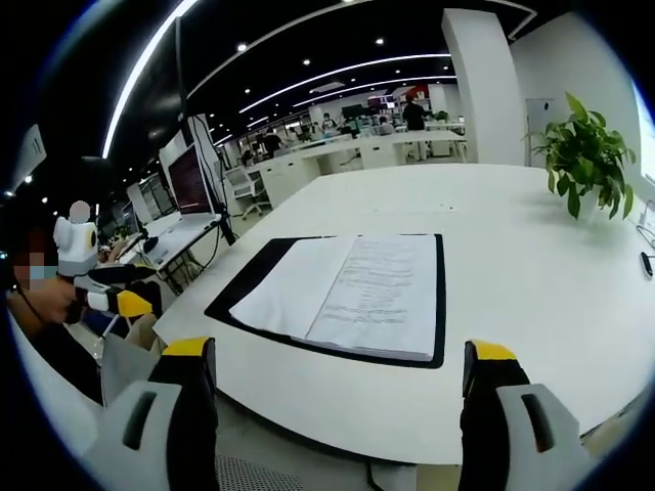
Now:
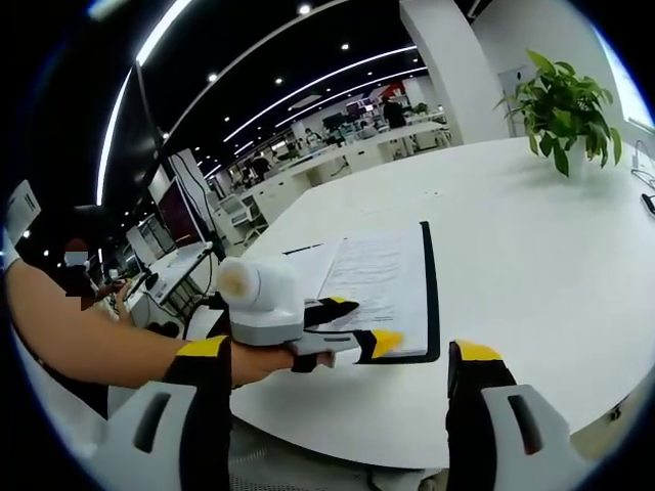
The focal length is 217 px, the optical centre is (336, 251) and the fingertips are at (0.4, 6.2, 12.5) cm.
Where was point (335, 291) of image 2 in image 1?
[347, 287]
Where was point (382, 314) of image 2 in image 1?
[393, 317]
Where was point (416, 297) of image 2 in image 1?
[426, 305]
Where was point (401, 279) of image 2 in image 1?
[414, 286]
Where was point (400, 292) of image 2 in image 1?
[412, 298]
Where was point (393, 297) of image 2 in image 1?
[405, 302]
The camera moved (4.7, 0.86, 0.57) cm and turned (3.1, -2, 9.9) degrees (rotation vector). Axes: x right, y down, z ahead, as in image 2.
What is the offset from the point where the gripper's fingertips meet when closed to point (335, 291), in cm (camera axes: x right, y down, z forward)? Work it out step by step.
Match in image 1: (347, 287)
Lens distortion: small
Corrected for the turn = (347, 287) rotated by (-3.1, 2, -9.9) degrees = (362, 296)
Shift in x = 362 - 335 = 27 px
Pixels from centre = 362 - 336 = 26 px
Depth = (focal length · move right - pixels from centre · move ahead) / shift = (217 · 4.7 - 26 · 0.57) / 27 = (1019.9 - 14.82) / 27 = 1005.08 / 27 = 37.2 cm
Right of the camera = (x - centre x) · depth / focal length = (335 - 336) · 37.2 / 217 = -0.2 cm
Down from the camera = (y - centre y) · depth / focal length = (291 - 251) · 37.2 / 217 = 6.9 cm
From the fingertips = (right, down, depth) - fingertips = (-0.2, 6.9, 37.2) - (0.4, 6.2, 12.5) = (-0.6, 0.7, 24.7) cm
Between the fingers? no
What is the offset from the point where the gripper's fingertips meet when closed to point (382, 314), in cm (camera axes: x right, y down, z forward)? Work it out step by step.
Match in image 1: (393, 317)
Lens distortion: too large to triangulate
Depth by eye ≈ 28.2 cm
Right of the camera ≈ 6.3 cm
Down from the camera ≈ 8.6 cm
From the fingertips = (right, down, depth) - fingertips = (6.3, 8.6, 28.2) - (0.4, 6.2, 12.5) = (5.9, 2.4, 15.7) cm
Between the fingers? no
